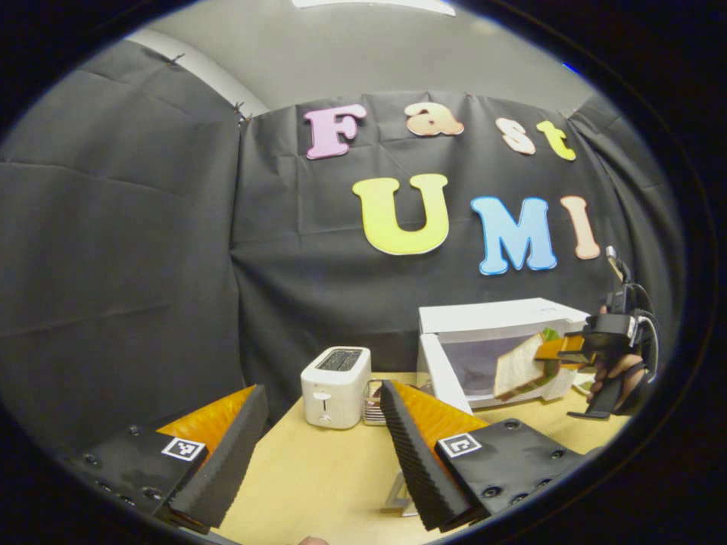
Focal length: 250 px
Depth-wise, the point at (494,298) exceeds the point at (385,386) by 672 millimetres.
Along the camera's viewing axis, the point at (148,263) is 468 millimetres out.
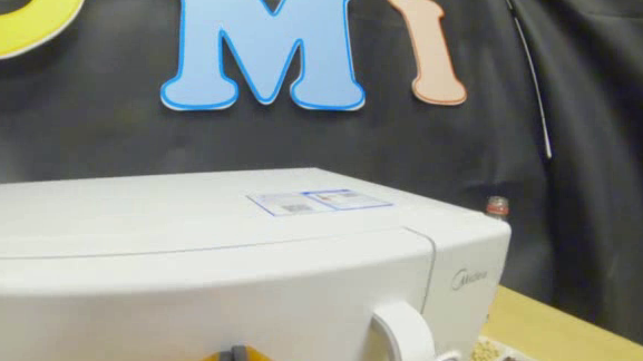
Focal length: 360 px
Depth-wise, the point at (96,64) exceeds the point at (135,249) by 275 millimetres.
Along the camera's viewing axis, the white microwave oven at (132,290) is 107 millimetres out.
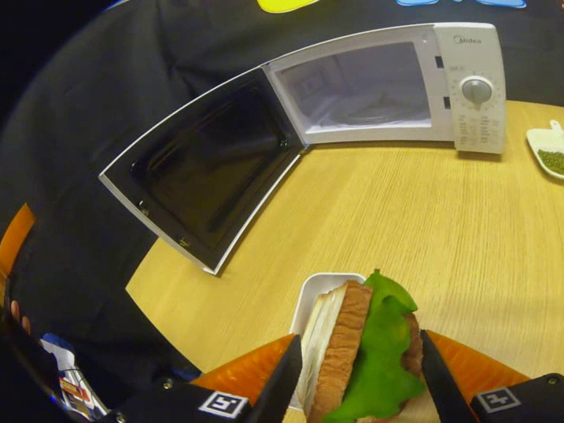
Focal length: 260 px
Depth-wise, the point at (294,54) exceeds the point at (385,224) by 49 millimetres.
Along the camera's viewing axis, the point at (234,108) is 366 millimetres out.
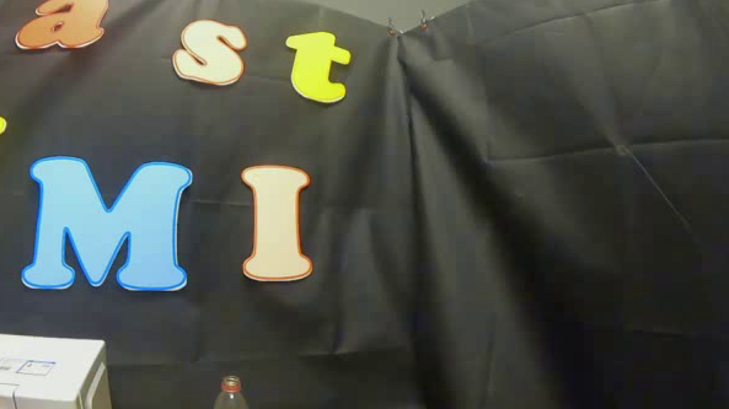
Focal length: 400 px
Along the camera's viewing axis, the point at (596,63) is 670 millimetres out.
